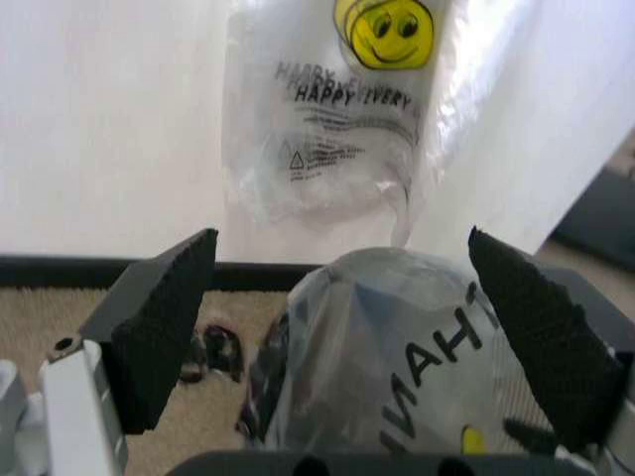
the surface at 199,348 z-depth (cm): 49
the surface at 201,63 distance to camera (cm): 35
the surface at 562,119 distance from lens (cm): 50
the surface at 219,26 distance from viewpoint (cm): 34
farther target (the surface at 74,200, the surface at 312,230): surface at 312,230
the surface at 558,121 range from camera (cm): 50
